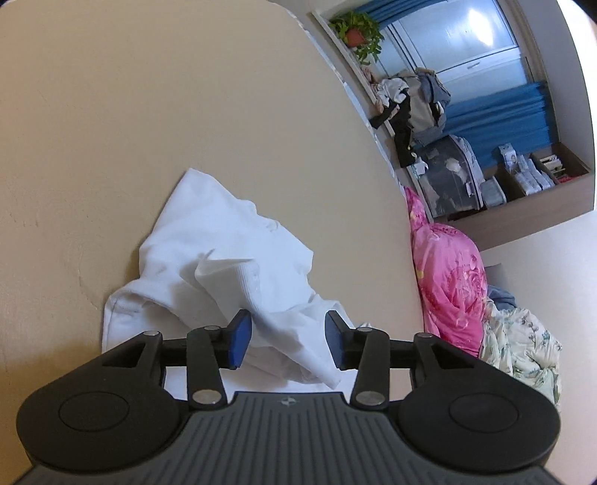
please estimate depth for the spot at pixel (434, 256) 45.6 inches
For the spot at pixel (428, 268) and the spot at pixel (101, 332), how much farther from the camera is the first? 38.9 inches
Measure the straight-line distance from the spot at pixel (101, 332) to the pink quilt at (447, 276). 50.5 inches
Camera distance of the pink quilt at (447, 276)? 44.1 inches
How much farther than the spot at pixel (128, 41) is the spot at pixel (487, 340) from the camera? 31.4 inches
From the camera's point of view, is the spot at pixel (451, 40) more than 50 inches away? yes
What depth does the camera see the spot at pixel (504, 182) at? 80.7 inches
